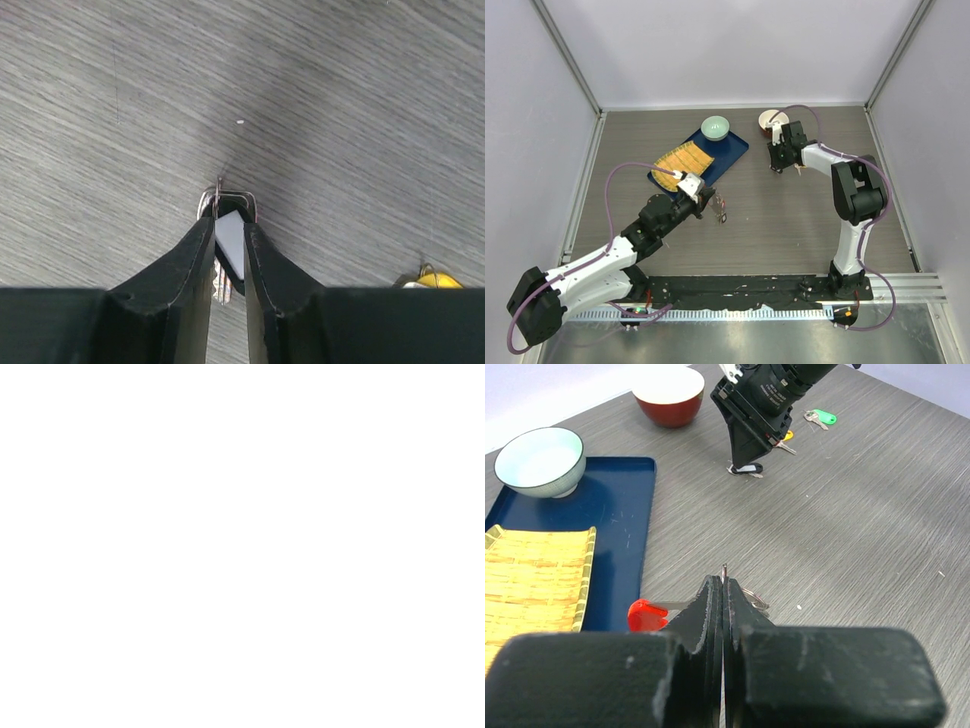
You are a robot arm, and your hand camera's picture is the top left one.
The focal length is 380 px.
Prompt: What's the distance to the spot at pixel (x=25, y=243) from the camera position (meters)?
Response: approximately 0.166 meters

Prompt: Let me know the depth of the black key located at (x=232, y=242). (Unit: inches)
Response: approximately 6.3 inches

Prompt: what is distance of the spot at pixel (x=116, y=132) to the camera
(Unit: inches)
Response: approximately 6.1 inches

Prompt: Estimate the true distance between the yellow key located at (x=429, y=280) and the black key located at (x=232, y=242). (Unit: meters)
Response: approximately 0.086 meters

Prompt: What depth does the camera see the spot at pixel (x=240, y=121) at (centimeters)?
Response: approximately 15.1 centimeters

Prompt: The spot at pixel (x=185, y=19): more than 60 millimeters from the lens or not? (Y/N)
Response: Y

